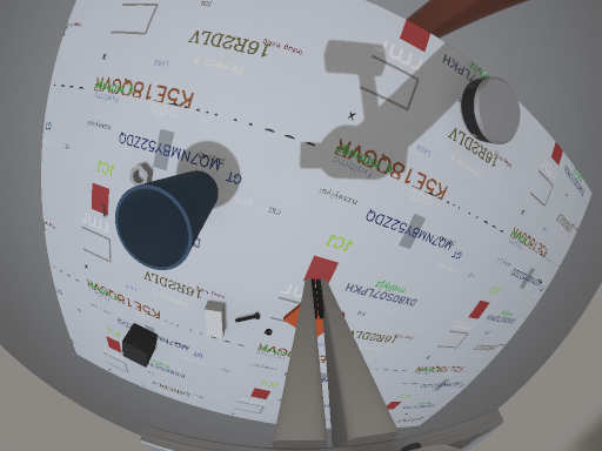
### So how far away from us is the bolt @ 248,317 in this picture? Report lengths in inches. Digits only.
13.7

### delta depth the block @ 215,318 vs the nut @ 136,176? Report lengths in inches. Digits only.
2.5

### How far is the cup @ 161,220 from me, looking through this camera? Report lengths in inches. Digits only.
9.3

